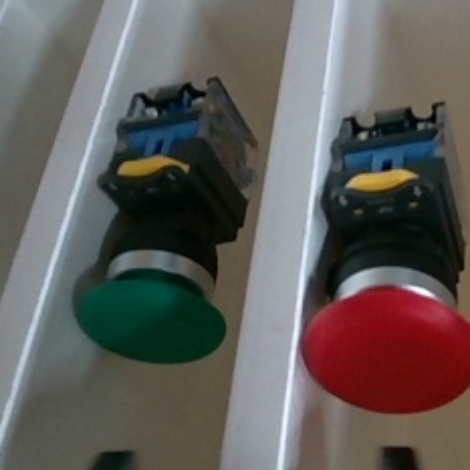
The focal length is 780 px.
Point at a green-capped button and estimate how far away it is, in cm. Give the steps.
Location: (144, 315)
Opposite edges: (77, 316), (220, 316)
Apparent span = 220 - 77 = 143 px
Actual span ~ 3.6 cm
Distance = focal length * actual span / apparent span = 780 * 3.6 / 143 = 19.6 cm
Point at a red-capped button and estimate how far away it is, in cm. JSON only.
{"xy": [386, 347], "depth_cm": 16.0}
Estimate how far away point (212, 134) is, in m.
0.213
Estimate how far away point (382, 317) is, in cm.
15.7
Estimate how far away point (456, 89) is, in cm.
28.7
